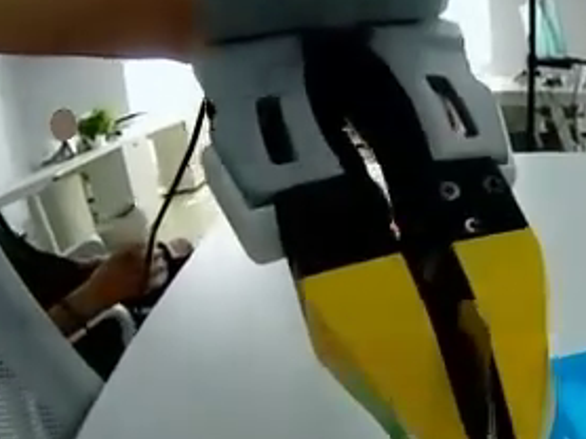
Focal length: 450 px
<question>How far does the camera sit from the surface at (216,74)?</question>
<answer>I'd say 12.0 centimeters.</answer>
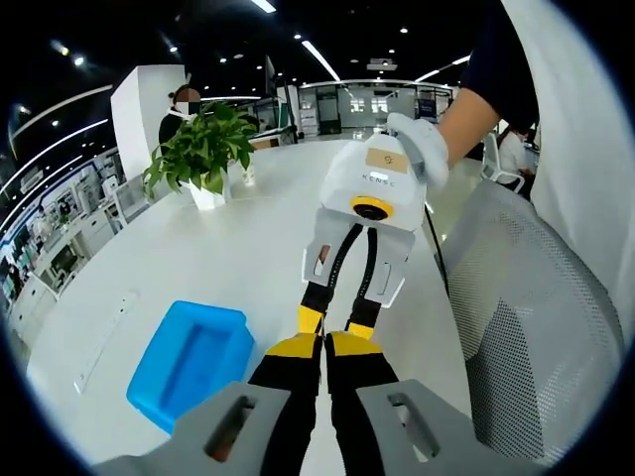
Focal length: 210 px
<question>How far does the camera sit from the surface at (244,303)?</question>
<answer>I'd say 28.8 centimeters.</answer>
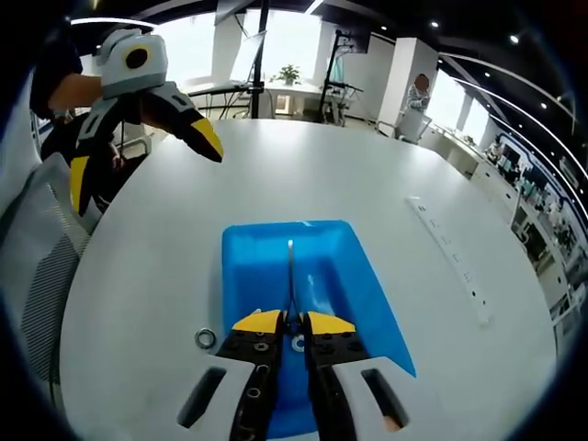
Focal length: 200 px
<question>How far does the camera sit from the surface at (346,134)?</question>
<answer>I'd say 59.8 centimeters.</answer>
